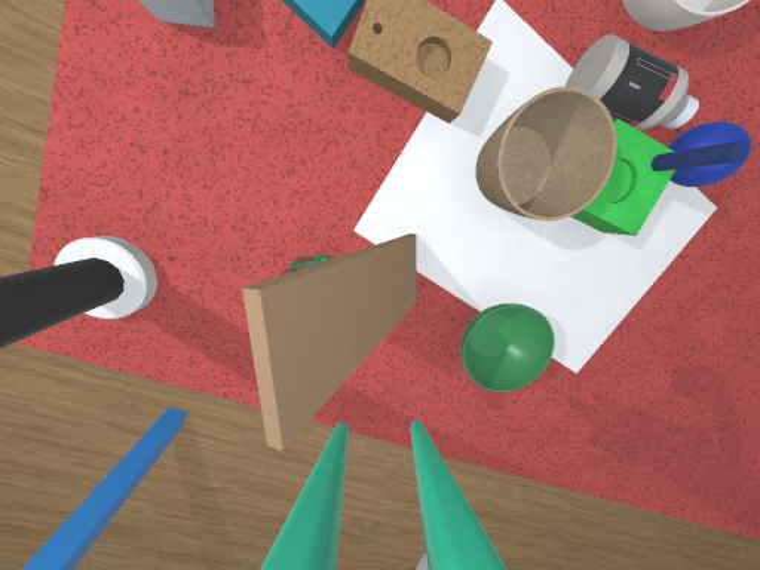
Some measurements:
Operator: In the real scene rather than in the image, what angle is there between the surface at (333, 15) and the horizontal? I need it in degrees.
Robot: 1°
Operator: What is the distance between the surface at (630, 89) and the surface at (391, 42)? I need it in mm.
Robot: 231 millimetres
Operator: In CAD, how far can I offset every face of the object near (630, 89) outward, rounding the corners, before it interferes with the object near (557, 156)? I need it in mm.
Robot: 22 millimetres
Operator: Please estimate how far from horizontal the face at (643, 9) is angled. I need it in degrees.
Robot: 76°
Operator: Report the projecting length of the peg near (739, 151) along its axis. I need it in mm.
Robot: 67 millimetres
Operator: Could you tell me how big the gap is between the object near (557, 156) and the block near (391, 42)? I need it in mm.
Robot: 39 millimetres
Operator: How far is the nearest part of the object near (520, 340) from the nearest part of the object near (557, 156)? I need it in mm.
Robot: 98 millimetres
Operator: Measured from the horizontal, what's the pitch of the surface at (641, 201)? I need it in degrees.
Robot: 0°
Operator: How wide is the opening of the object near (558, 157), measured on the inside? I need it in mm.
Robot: 106 millimetres
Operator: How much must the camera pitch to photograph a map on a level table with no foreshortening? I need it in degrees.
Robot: 16°
